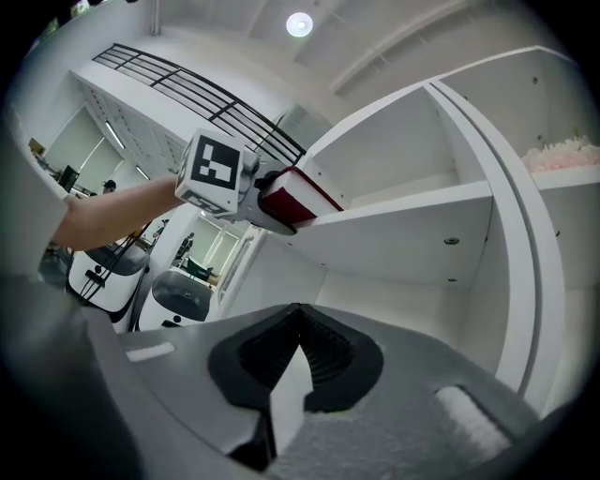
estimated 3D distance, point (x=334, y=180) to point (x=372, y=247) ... 39.2 cm.
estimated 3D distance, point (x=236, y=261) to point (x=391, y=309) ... 51.7 cm.
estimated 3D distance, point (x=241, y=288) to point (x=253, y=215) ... 20.7 cm.
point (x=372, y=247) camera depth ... 18.8 cm.
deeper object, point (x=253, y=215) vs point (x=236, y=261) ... Point (x=236, y=261).
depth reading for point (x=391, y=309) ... 25.4 cm.
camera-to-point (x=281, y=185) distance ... 18.6 cm.
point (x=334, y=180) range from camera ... 50.5 cm.
